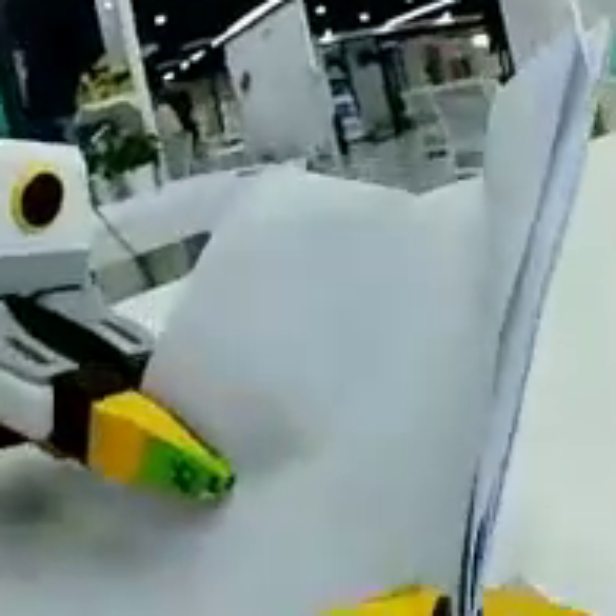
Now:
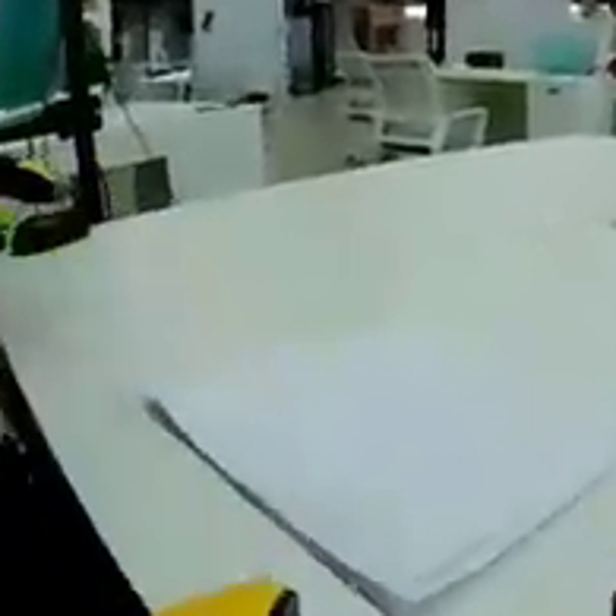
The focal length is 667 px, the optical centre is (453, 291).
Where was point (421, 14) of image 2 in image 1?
[485, 41]
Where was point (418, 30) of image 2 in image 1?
[485, 57]
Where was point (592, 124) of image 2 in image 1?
out of view
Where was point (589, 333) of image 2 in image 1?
[574, 517]
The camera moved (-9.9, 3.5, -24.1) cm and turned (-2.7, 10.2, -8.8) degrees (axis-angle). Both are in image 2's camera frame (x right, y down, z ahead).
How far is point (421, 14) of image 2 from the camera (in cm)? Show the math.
Match in image 1: (485, 41)
Lens distortion: too large to triangulate
Estimated depth ≈ 562.4 cm
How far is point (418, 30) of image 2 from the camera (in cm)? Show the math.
Match in image 1: (485, 57)
Lens distortion: too large to triangulate
Estimated depth ≈ 568.5 cm
